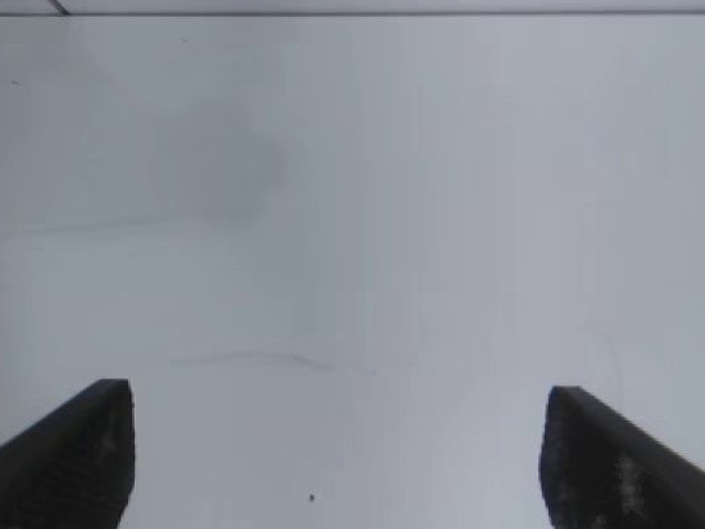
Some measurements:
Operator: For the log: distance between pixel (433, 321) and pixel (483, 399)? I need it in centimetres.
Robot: 4.2
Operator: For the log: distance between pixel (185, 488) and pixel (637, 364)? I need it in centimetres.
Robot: 21.6
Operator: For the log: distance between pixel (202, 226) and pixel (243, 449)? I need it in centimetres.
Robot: 10.5
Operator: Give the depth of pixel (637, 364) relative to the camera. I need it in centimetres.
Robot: 31.4
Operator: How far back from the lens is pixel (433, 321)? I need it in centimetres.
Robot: 31.1
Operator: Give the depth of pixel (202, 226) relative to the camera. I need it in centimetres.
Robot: 31.0
